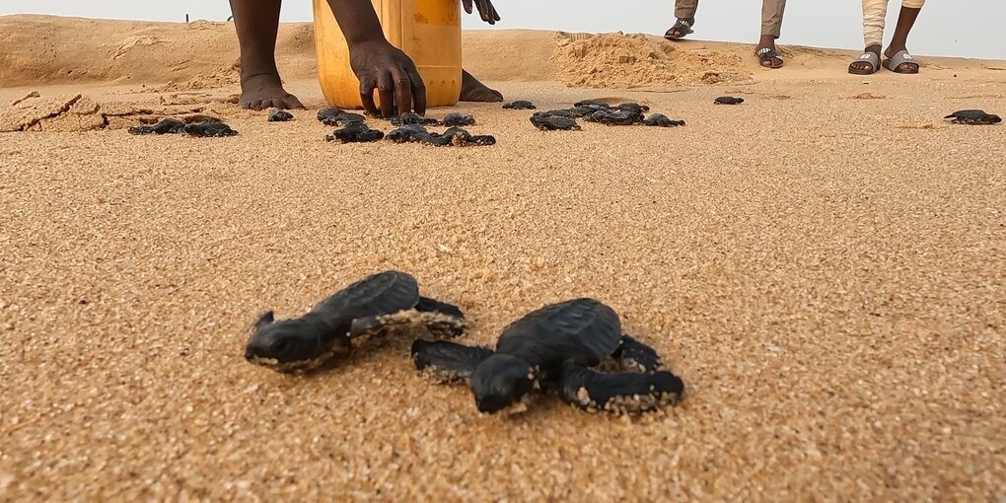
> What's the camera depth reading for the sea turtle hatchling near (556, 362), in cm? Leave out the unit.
21.6
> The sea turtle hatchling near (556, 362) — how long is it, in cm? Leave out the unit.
7.5
